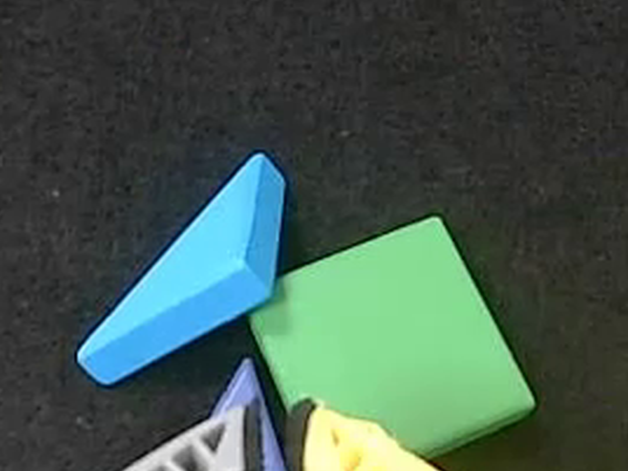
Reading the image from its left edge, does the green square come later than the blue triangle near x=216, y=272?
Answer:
yes
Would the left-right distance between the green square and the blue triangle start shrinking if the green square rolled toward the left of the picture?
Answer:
yes
